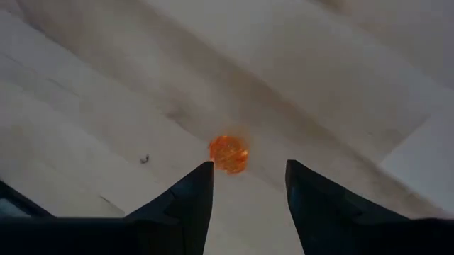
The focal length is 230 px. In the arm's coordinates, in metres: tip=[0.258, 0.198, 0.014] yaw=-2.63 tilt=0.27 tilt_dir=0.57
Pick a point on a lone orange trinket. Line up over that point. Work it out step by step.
Lone orange trinket: at (227, 155)
Spot straight below the gripper: (258, 146)
Error right in the picture ≈ -0.018 m
Error up in the picture ≈ -0.007 m
Picture right, in the arm's axes = (cos(yaw), sin(yaw)) = (cos(-2.63), sin(-2.63)) = (-0.872, -0.490)
Picture up, in the arm's axes = (-sin(yaw), cos(yaw)) = (0.490, -0.872)
Move = error right × picture right + error up × picture up = -0.018 × (-0.872, -0.490) + (-0.007) × (0.490, -0.872) = (0.012, 0.015) m
New position = tip + move = (0.258, 0.198) + (0.012, 0.015) = (0.270, 0.213) m
Length of the move = √(0.012² + 0.015²) = 0.019 m
Already lined up (within 0.02 m)? 0.019 < 0.02, so yes
